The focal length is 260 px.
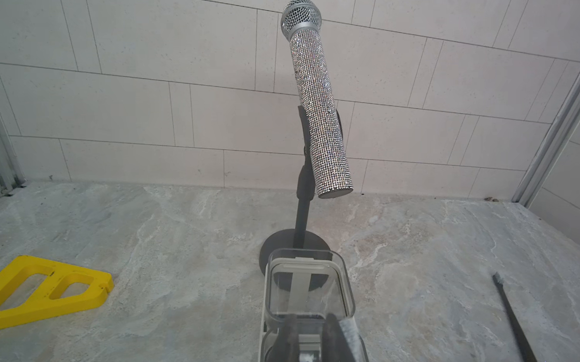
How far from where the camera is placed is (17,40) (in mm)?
449

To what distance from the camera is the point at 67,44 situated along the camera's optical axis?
45.5 cm

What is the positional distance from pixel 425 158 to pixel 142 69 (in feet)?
1.987

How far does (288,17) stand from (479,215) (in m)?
0.559

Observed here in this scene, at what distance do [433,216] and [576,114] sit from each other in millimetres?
403

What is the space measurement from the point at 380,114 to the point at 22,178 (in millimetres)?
718

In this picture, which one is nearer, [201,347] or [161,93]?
[201,347]

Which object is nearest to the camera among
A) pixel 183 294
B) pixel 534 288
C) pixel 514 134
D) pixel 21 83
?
pixel 183 294

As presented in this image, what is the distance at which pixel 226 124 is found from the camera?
530 mm

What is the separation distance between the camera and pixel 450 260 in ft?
1.397

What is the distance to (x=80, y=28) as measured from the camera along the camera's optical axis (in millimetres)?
446

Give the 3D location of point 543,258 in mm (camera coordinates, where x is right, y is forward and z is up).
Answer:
(472, 449, -135)

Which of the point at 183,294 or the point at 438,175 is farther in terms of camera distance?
the point at 438,175

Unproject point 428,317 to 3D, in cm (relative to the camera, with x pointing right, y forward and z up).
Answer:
(18.3, 33.3, -16.9)

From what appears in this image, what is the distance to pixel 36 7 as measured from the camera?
16.94 inches

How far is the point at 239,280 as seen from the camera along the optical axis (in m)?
0.364

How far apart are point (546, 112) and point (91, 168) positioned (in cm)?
100.0

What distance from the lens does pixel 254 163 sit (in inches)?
22.47

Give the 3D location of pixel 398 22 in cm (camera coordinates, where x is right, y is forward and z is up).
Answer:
(20.3, 46.1, 27.7)

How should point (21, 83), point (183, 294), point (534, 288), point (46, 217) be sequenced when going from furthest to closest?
point (21, 83), point (46, 217), point (534, 288), point (183, 294)

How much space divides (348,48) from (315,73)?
0.811 feet

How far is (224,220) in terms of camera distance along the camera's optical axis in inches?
18.44

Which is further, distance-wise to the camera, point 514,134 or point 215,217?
point 514,134
